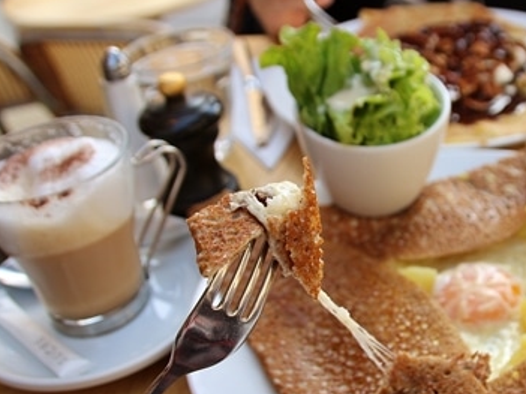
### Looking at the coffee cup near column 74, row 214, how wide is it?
Width-wise, the coffee cup near column 74, row 214 comes in at 4 inches.

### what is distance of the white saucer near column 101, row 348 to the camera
The white saucer near column 101, row 348 is at a depth of 20 inches.

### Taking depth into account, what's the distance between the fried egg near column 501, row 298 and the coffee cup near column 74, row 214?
Straight-line distance, the fried egg near column 501, row 298 to the coffee cup near column 74, row 214: 8 inches.

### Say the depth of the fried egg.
Measured from the camera, the fried egg is 19 inches away.

